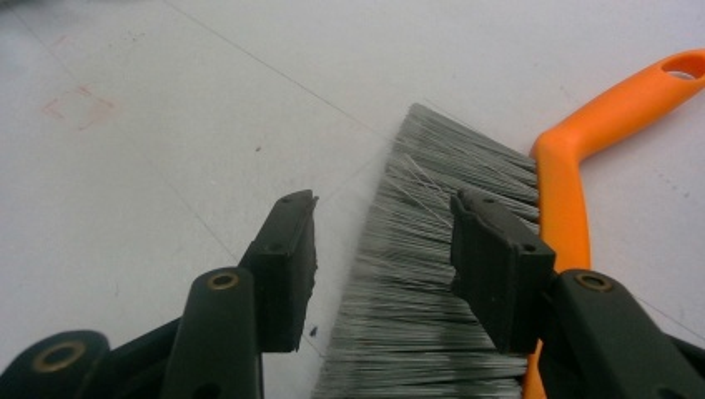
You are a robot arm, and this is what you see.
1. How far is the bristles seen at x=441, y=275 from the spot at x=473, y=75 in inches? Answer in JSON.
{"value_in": 4.8}
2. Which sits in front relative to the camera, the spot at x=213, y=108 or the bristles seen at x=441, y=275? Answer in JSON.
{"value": "bristles seen at x=441, y=275"}
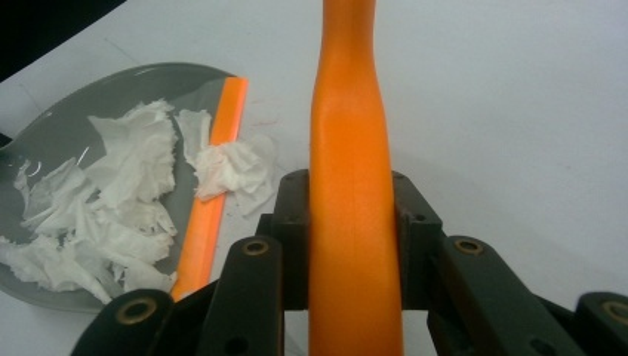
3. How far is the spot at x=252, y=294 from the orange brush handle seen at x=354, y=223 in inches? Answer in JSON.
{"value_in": 1.3}
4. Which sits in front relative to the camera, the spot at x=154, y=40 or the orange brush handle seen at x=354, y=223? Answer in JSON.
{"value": "orange brush handle seen at x=354, y=223"}
